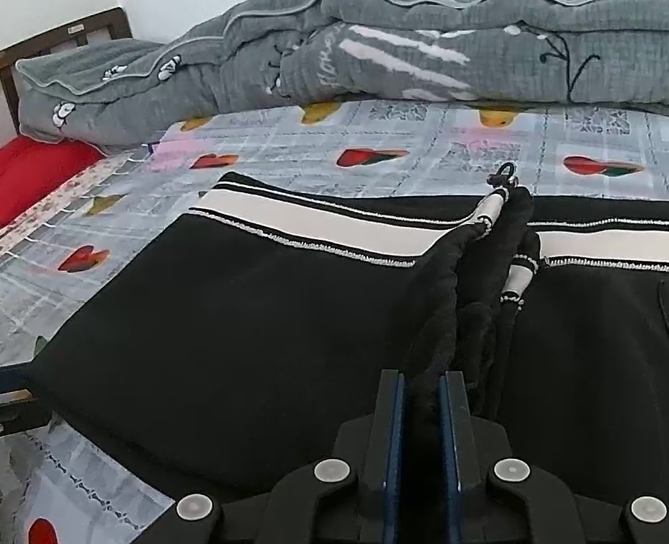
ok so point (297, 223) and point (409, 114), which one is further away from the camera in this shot Point (409, 114)
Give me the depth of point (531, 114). 45.2 cm
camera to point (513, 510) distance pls 6.9 cm
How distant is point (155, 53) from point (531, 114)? 71.3 cm
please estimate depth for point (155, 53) 76.1 cm
